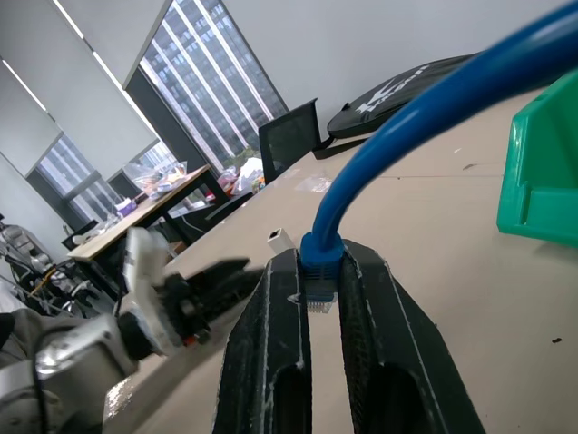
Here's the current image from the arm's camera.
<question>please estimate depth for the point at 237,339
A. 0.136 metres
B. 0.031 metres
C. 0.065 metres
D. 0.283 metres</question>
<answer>C</answer>
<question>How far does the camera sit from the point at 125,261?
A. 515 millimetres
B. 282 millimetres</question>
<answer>B</answer>
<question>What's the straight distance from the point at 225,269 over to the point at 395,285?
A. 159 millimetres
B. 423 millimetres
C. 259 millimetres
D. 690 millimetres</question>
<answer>C</answer>
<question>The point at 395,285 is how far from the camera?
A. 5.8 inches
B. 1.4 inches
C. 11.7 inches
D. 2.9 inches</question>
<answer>D</answer>
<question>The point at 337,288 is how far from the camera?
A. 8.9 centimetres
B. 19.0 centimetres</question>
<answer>A</answer>
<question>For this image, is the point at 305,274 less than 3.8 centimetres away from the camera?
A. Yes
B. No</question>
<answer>B</answer>
